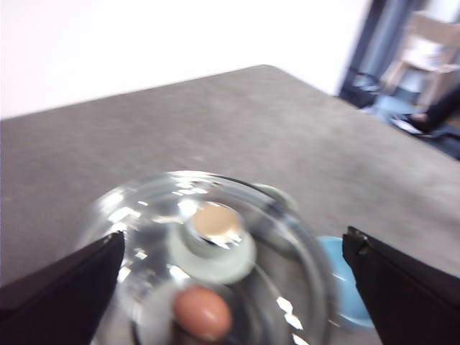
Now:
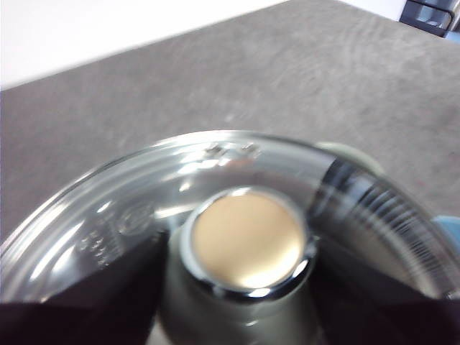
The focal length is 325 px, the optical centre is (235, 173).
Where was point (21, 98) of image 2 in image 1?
[28, 127]
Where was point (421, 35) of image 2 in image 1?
[346, 107]
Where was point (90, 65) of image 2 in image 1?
[87, 105]
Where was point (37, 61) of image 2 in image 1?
[44, 98]
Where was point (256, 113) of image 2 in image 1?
[219, 156]
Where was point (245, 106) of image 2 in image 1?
[211, 149]
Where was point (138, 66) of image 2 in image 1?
[126, 109]
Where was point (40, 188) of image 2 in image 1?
[51, 200]
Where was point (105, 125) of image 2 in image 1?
[101, 155]
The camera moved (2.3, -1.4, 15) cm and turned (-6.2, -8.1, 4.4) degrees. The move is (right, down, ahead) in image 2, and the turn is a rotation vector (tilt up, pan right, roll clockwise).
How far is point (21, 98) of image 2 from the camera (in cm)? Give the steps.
Same point in image 1: (28, 127)
Lens distortion: small
With the camera's turn undone = (28, 127) rotated by (6.2, 8.1, -4.4) degrees = (81, 109)
Disparity in x = 81 − 21 = 60 px
Pixels from centre = 81 − 235 = -154 px
Depth = (focal length × move right − pixels from centre × move ahead) / disparity = (325 × 2.3 − (-154) × 15) / 60 = (747.5 − (-2310)) / 60 = 3057.5 / 60 = 51.0 cm
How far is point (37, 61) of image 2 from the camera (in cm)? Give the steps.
Same point in image 1: (44, 98)
Lens distortion: small
With the camera's turn undone = (44, 98) rotated by (6.2, 8.1, -4.4) degrees = (91, 79)
Disparity in x = 91 − 37 = 54 px
Pixels from centre = 91 − 235 = -144 px
Depth = (focal length × move right − pixels from centre × move ahead) / disparity = (325 × 2.3 − (-144) × 15) / 54 = (747.5 − (-2160)) / 54 = 2907.5 / 54 = 53.8 cm
